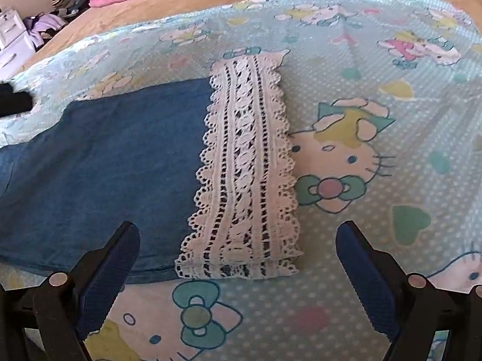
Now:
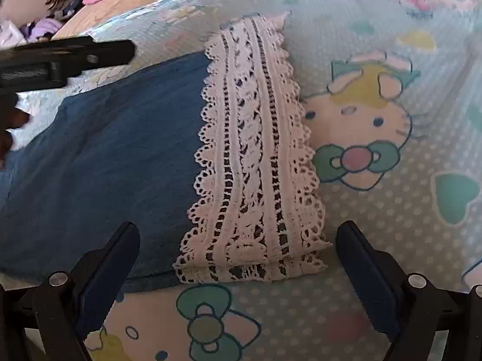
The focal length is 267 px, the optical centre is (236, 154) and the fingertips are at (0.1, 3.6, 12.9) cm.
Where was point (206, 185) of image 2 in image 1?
[204, 199]
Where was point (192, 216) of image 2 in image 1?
[191, 223]
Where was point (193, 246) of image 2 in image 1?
[192, 247]
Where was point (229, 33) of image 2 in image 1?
[232, 66]
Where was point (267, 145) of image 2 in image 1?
[258, 171]
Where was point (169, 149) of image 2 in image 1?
[172, 165]
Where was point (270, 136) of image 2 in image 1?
[261, 164]
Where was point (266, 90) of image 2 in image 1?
[261, 124]
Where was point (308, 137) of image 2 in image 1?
[292, 168]
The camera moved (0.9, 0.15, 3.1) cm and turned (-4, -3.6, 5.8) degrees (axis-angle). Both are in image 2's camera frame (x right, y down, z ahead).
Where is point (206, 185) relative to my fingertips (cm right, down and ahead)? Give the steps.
Match in image 1: (204, 199)
Lens distortion: small
Without the rotation = (204, 199) rotated by (4, 3.6, -5.8) degrees = (225, 182)
Shift in x = 225 − 206 = 19 px
Pixels from centre = 225 − 236 = -11 px
Depth = (focal length × move right − pixels from centre × move ahead) ÷ shift = (267 × 0.9 − (-11) × 3.1) ÷ 19 = (240.3 − (-34.1)) ÷ 19 = 274.4 ÷ 19 = 14.4 cm
Right of the camera = (x − centre x) × depth ÷ focal length = (206 − 236) × 14.4 ÷ 267 = -1.6 cm
Down from the camera = (y − centre y) × depth ÷ focal length = (185 − 154) × 14.4 ÷ 267 = 1.7 cm
Offset = (right, down, depth) − fingertips = (-1.6, 1.7, 14.4) − (0.1, 3.6, 12.9) = (-1.7, -1.9, 1.5) cm
Would the fingertips close on that exact spot? no
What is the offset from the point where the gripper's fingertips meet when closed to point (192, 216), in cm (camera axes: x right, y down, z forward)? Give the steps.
Match in image 1: (191, 223)
Lens distortion: small
Without the rotation = (191, 223) rotated by (4, 3.6, -5.8) degrees = (215, 206)
Shift in x = 215 − 192 = 23 px
Pixels from centre = 215 − 236 = -21 px
Depth = (focal length × move right − pixels from centre × move ahead) ÷ shift = (267 × 0.9 − (-21) × 3.1) ÷ 23 = (240.3 − (-65.1)) ÷ 23 = 305.4 ÷ 23 = 13.3 cm
Right of the camera = (x − centre x) × depth ÷ focal length = (192 − 236) × 13.3 ÷ 267 = -2.2 cm
Down from the camera = (y − centre y) × depth ÷ focal length = (216 − 154) × 13.3 ÷ 267 = 3.1 cm
Offset = (right, down, depth) − fingertips = (-2.2, 3.1, 13.3) − (0.1, 3.6, 12.9) = (-2.3, -0.5, 0.4) cm
Would the fingertips close on that exact spot? maybe
